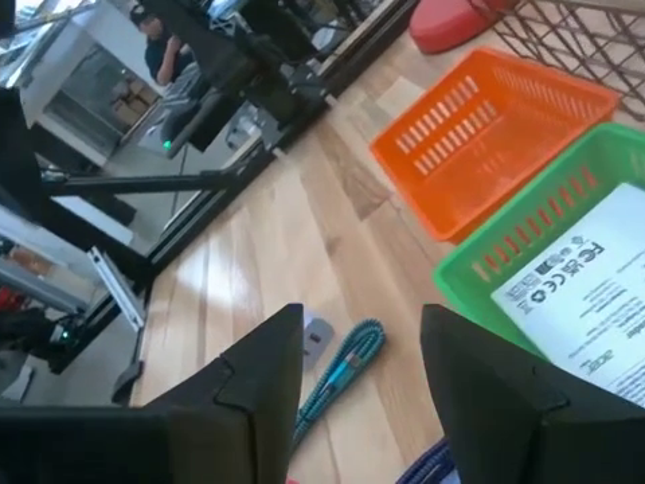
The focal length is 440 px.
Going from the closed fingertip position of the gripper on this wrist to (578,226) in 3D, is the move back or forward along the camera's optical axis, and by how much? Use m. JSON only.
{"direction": "forward", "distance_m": 0.101}

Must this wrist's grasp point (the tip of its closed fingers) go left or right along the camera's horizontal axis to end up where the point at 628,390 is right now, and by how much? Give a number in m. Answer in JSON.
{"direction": "right", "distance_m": 0.101}

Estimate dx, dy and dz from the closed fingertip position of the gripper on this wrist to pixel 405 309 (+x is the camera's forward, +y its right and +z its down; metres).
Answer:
(0.200, 0.048, 0.028)

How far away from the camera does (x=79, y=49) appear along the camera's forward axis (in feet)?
13.510

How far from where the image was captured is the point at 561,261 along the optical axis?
8.14 inches

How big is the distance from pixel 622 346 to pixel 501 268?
7.1 centimetres

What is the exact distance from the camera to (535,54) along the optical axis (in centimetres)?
36.8

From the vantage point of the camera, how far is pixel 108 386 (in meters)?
0.601

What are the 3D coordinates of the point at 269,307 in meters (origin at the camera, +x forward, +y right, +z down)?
(0.432, -0.052, 0.064)

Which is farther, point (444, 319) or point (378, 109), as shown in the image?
point (378, 109)

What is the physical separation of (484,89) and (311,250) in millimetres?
212

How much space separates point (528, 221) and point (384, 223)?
16.7 cm

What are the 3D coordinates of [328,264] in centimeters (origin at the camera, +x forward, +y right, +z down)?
(40.5, 0.5, 2.1)

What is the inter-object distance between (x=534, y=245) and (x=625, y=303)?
5.7 centimetres

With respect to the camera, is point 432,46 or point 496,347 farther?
point 432,46

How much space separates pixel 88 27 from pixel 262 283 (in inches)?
180.34

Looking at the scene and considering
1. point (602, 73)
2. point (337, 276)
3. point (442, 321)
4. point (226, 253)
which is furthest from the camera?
point (226, 253)

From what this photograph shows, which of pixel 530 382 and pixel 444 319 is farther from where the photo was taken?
pixel 444 319

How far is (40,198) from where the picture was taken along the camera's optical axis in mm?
263

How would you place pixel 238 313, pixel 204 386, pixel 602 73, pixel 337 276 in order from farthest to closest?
pixel 238 313, pixel 337 276, pixel 602 73, pixel 204 386

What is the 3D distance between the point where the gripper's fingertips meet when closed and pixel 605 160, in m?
0.176

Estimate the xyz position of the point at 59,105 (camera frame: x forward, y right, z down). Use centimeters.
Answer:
(427.6, -258.1, -133.9)

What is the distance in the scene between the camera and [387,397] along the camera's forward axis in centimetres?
27.5

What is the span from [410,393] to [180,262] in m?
0.506

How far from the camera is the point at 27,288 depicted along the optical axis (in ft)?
10.954

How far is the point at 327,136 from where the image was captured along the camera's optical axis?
0.576 metres

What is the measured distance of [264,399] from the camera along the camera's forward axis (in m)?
0.064
